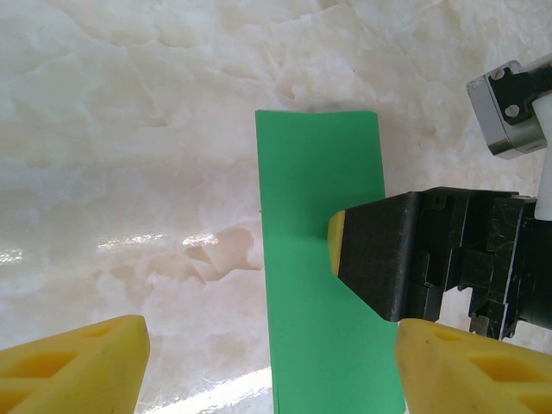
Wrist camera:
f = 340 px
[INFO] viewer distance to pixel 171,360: 6.7 inches
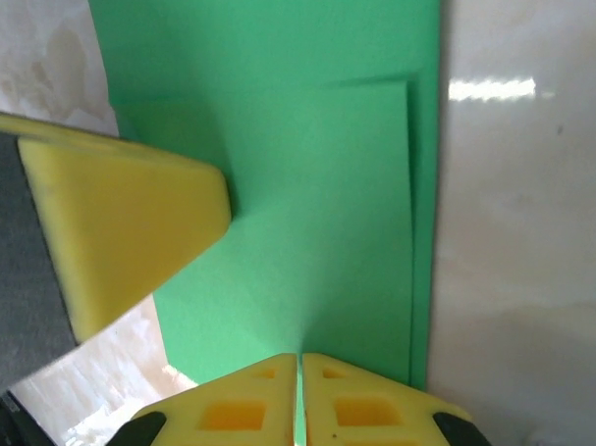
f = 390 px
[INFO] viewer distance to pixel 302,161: 3.0 inches
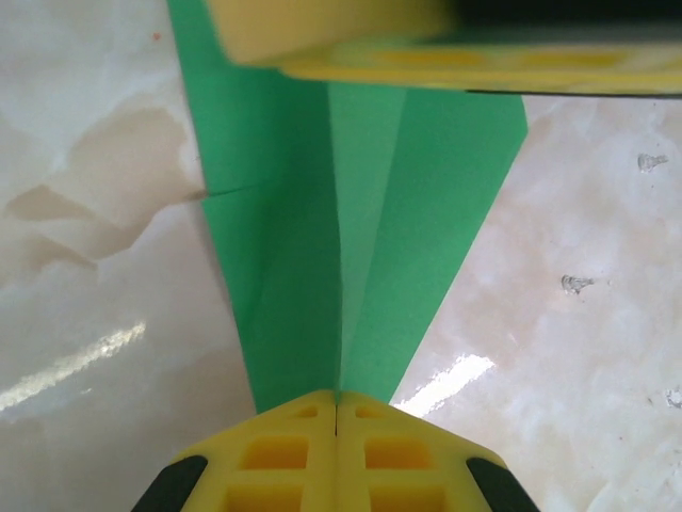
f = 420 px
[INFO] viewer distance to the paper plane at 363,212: 4.3 inches
